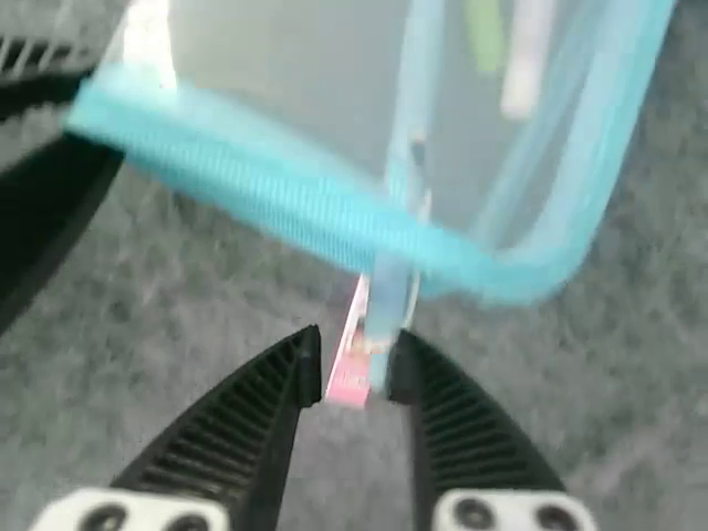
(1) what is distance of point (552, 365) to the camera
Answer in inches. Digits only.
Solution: 8.2
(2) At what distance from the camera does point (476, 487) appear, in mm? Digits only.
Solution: 82
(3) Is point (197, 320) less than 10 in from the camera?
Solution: yep
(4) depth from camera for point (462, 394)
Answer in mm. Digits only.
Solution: 106
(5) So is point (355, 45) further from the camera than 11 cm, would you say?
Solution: yep
